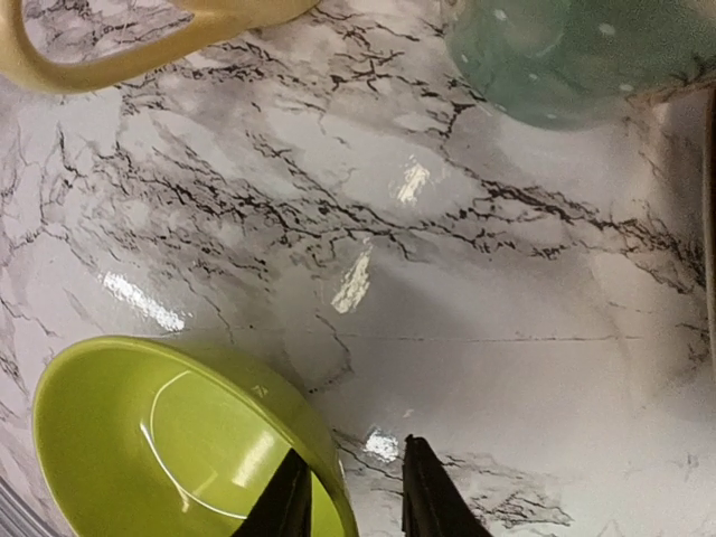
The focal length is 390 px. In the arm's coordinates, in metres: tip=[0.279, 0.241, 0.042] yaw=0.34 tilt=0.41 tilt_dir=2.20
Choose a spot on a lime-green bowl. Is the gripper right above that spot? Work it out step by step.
Lime-green bowl: at (162, 436)
Spot straight below the gripper: (352, 461)
Error right in the picture ≈ -0.082 m
Error up in the picture ≈ -0.020 m, after correcting for the viewing angle (in raw pixels, the point is above the landing spot)
Picture right, in the arm's axes = (cos(yaw), sin(yaw)) = (cos(0.34), sin(0.34)) = (0.943, 0.333)
Picture up, in the arm's axes = (-sin(yaw), cos(yaw)) = (-0.333, 0.943)
Move = error right × picture right + error up × picture up = -0.082 × (0.943, 0.333) + (-0.020) × (-0.333, 0.943) = (-0.071, -0.046) m
Target = tip + move = (0.279, 0.241) + (-0.071, -0.046) = (0.208, 0.195) m
Length of the move = √((-0.071)² + (-0.046)²) = 0.085 m
Lined up (within 0.02 m)? 0.085 ≥ 0.02, so no
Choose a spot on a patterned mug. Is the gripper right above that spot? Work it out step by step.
Patterned mug: at (561, 64)
Spot straight below the gripper: (352, 461)
Error right in the picture ≈ 0.046 m
Error up in the picture ≈ 0.095 m
Picture right, in the arm's axes = (cos(yaw), sin(yaw)) = (cos(0.34), sin(0.34)) = (0.943, 0.333)
Picture up, in the arm's axes = (-sin(yaw), cos(yaw)) = (-0.333, 0.943)
Move = error right × picture right + error up × picture up = 0.046 × (0.943, 0.333) + 0.095 × (-0.333, 0.943) = (0.012, 0.105) m
Target = tip + move = (0.279, 0.241) + (0.012, 0.105) = (0.291, 0.346) m
Length of the move = √(0.012² + 0.105²) = 0.106 m
Lined up (within 0.02 m)? 0.106 ≥ 0.02, so no
